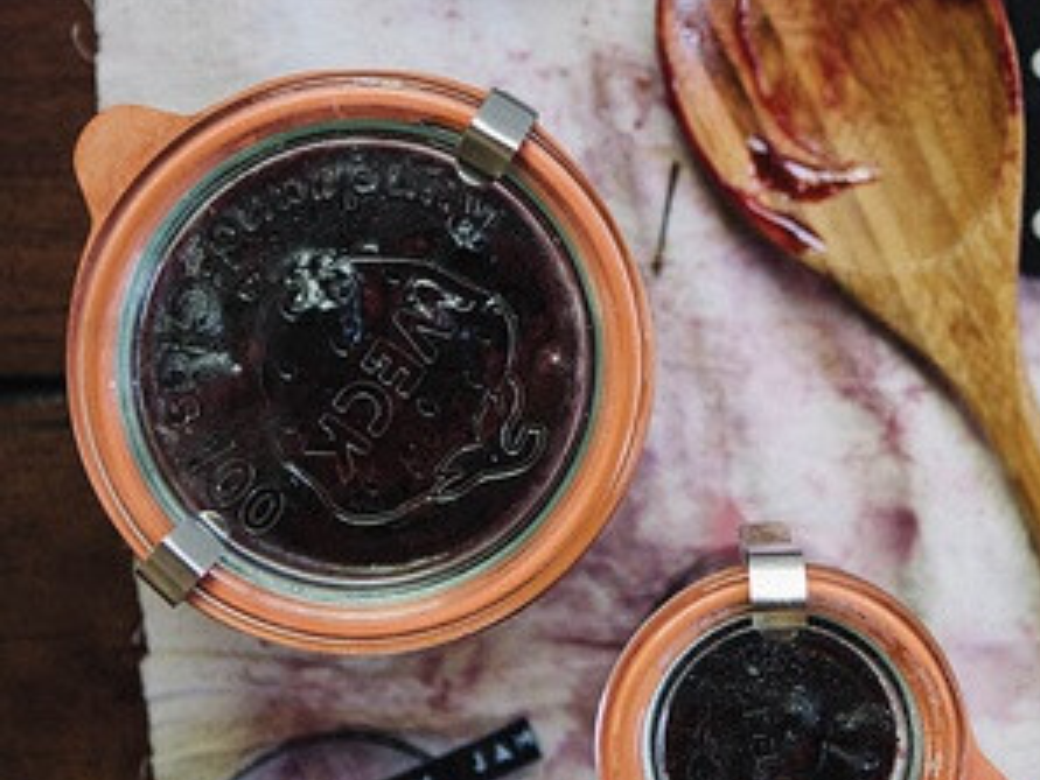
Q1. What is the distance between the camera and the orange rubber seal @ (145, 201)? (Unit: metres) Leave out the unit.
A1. 0.494

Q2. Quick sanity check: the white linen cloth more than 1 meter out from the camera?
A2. no

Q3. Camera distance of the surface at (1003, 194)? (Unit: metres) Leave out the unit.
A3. 0.526

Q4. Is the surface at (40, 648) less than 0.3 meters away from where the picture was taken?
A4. no

